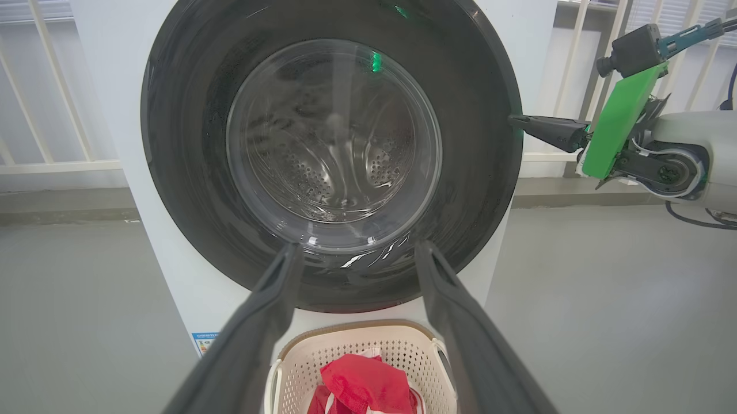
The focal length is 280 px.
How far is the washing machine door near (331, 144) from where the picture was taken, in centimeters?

Roughly 42.1 centimeters.

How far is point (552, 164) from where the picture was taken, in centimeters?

Roughly 144.6 centimeters.

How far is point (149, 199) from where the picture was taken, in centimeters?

Roughly 38.5 centimeters.

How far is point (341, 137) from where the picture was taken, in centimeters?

Roughly 41.3 centimeters.

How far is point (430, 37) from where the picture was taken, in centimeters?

Roughly 31.3 centimeters.

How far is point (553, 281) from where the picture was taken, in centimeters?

Roughly 81.9 centimeters.

